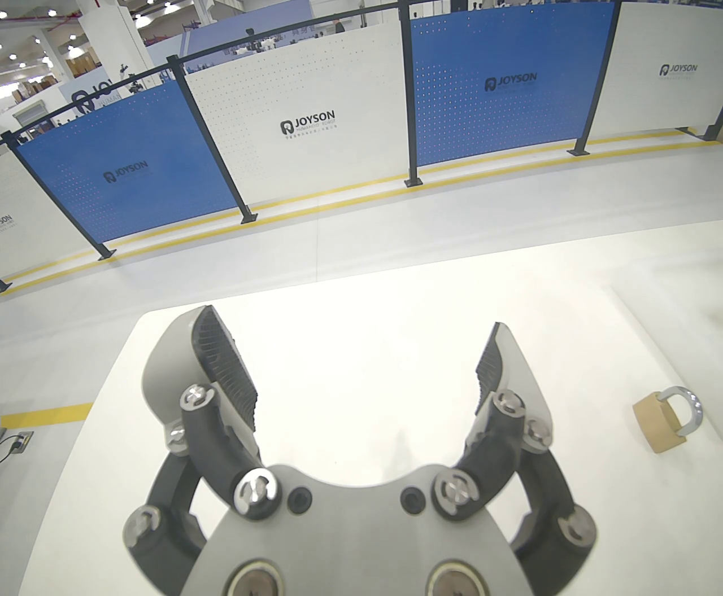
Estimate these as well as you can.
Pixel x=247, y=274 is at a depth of 1.88 metres.
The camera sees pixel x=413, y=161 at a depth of 2.22 metres.
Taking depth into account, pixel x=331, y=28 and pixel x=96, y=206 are 2.44 metres apart.
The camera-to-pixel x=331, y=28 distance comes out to 1.63 metres.
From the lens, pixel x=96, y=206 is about 2.28 metres away.
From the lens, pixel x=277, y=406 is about 0.31 metres away.
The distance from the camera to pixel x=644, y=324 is 0.28 metres.
